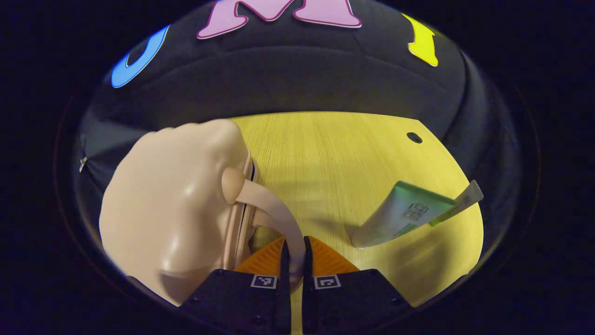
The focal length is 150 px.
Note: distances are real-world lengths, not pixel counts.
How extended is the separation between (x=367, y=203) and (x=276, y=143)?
0.772 feet

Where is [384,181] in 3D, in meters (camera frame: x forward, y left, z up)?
(0.256, -0.171, -0.025)

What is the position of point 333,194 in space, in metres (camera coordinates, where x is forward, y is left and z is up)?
(0.239, -0.061, -0.046)

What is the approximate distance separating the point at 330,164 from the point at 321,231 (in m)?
0.148

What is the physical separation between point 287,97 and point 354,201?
1.107 feet

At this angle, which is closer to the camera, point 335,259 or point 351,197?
point 335,259

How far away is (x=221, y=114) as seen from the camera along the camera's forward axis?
391mm

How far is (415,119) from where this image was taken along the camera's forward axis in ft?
1.398

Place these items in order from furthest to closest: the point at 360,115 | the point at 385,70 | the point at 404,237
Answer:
1. the point at 360,115
2. the point at 385,70
3. the point at 404,237

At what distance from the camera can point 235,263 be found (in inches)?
4.16

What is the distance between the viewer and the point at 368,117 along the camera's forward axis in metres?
0.403

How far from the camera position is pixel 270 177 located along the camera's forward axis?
0.262m

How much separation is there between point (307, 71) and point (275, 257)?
1.317 ft

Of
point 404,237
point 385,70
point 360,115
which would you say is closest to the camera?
point 404,237

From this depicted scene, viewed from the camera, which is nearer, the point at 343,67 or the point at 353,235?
the point at 353,235

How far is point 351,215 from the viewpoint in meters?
0.213

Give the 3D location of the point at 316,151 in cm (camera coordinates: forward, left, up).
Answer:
(31.1, -4.2, 4.5)

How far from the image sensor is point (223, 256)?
0.324 ft

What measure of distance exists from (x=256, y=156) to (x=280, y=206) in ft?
0.687

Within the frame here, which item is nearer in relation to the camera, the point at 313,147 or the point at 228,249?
the point at 228,249

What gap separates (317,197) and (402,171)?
0.686ft

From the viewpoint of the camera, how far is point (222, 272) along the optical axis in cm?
6.3

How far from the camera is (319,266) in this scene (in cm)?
8.4
